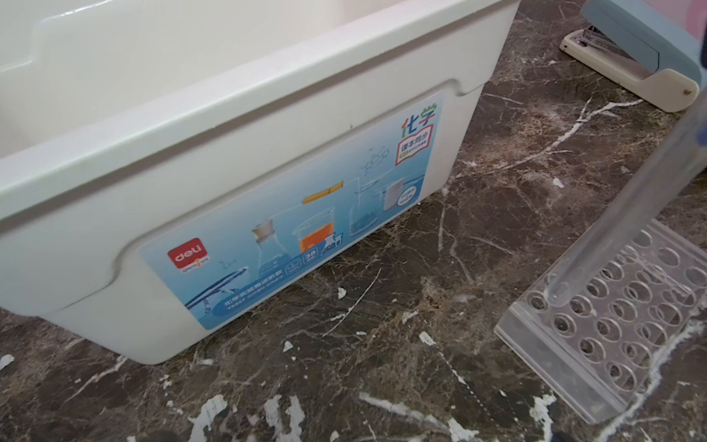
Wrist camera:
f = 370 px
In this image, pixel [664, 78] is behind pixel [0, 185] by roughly 0.271 m.
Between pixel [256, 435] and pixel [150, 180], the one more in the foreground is pixel [150, 180].
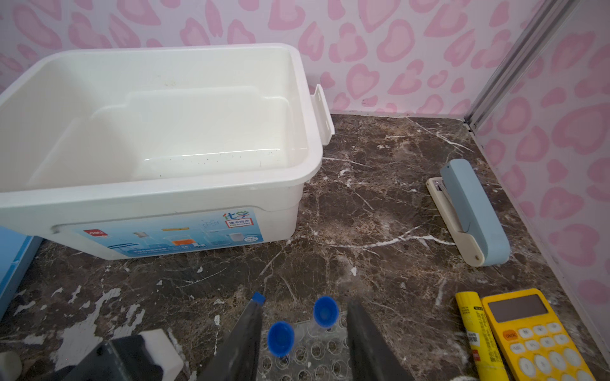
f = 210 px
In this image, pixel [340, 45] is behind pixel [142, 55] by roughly 0.145 m.
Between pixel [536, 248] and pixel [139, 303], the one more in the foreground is pixel [139, 303].
